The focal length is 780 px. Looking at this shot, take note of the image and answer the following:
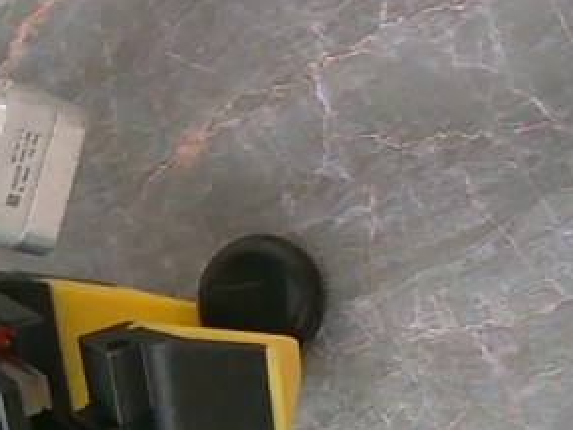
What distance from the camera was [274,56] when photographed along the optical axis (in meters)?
0.321

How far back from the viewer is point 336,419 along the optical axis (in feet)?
0.914

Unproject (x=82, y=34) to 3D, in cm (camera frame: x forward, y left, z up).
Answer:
(36.8, 9.1, 8.0)

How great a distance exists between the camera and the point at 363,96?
29.9 centimetres

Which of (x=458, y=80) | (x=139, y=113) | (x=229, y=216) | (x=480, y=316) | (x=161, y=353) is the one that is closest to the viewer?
(x=161, y=353)

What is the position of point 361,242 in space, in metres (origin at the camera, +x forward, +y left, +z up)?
(0.288, -0.028, -0.010)

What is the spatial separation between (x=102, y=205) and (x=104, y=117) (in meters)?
0.039

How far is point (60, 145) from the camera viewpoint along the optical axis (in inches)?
8.48

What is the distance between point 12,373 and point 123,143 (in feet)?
0.513

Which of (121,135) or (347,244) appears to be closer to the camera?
(347,244)

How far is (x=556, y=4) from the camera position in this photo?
10.73 inches

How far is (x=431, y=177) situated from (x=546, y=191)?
4.2 centimetres

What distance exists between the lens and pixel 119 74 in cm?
35.4

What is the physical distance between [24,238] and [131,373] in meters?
0.045

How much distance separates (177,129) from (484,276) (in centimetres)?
14.5

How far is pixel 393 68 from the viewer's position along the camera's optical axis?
29.6 centimetres

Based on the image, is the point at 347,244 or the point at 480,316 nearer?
the point at 480,316

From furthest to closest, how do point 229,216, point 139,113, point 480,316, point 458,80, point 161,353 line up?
point 139,113
point 229,216
point 458,80
point 480,316
point 161,353

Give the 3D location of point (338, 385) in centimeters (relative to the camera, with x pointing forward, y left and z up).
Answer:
(28.1, -1.9, -6.3)

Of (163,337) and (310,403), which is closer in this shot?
(163,337)

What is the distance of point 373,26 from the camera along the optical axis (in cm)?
30.3

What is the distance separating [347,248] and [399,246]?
0.80 inches

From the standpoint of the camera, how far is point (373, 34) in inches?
11.91
